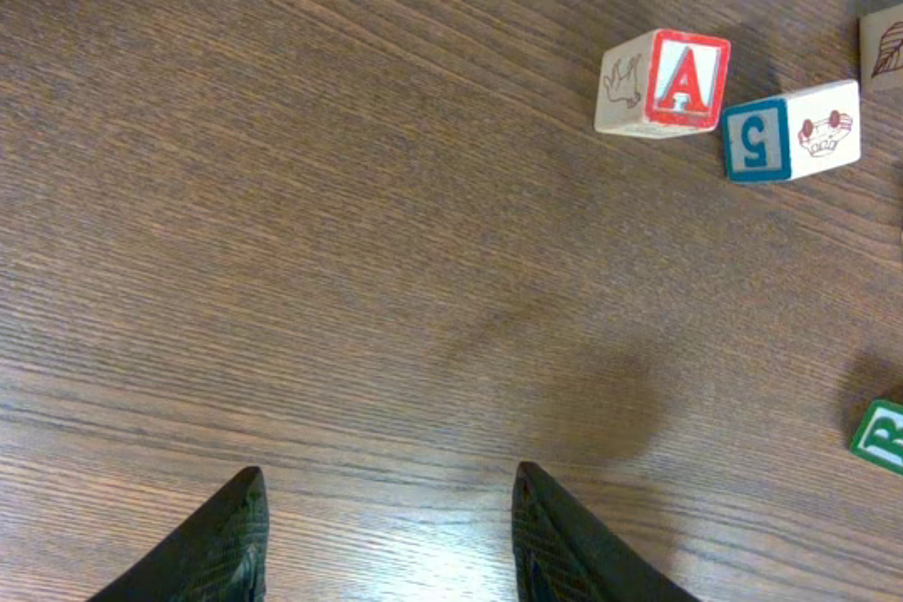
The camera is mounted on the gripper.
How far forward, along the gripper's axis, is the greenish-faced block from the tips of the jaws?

about 0.128 m

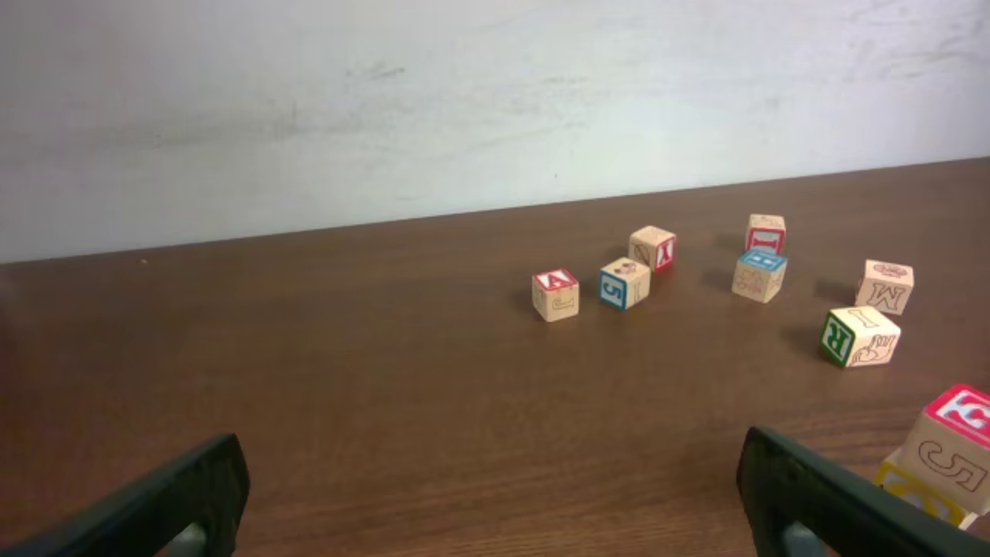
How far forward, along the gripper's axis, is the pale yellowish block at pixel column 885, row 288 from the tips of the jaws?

about 0.274 m

